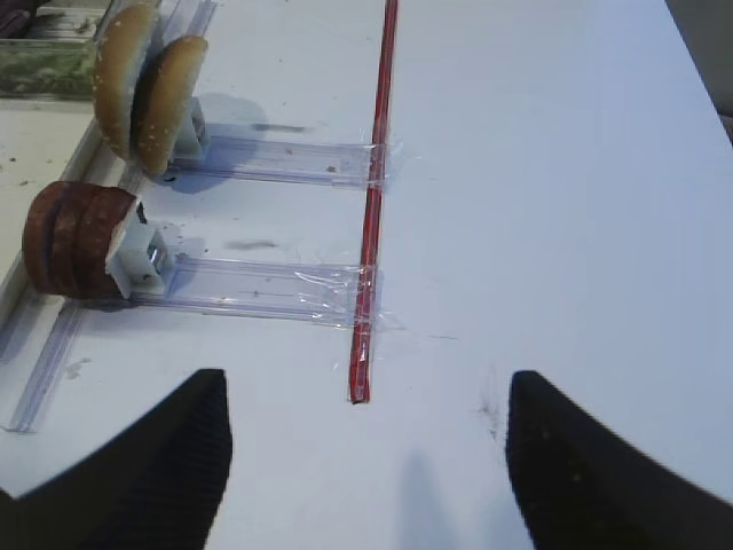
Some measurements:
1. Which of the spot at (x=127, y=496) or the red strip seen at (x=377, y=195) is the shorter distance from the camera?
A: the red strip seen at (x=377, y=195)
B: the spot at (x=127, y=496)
B: the spot at (x=127, y=496)
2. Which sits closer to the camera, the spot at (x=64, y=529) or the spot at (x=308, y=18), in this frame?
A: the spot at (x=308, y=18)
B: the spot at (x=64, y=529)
B: the spot at (x=64, y=529)
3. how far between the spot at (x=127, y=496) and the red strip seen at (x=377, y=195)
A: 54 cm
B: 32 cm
B: 32 cm
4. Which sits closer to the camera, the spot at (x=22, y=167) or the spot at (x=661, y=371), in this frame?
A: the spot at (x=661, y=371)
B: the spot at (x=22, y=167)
A: the spot at (x=661, y=371)
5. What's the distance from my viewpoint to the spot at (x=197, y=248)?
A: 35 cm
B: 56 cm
A: 35 cm
